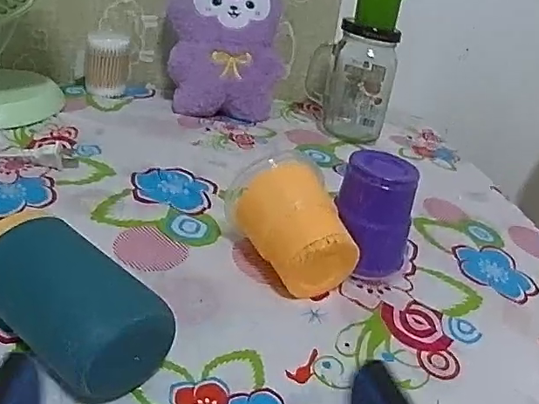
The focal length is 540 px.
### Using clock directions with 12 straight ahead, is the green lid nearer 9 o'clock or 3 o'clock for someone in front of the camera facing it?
9 o'clock

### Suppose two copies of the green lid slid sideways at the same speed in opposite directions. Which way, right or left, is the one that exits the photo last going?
left

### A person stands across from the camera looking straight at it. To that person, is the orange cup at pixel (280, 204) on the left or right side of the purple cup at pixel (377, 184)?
right

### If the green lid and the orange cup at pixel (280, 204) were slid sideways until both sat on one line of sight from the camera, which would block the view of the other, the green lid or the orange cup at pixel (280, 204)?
the orange cup

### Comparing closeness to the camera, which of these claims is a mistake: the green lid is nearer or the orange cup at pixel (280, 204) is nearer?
the green lid is nearer

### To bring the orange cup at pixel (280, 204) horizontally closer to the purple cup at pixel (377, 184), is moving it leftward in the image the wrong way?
yes

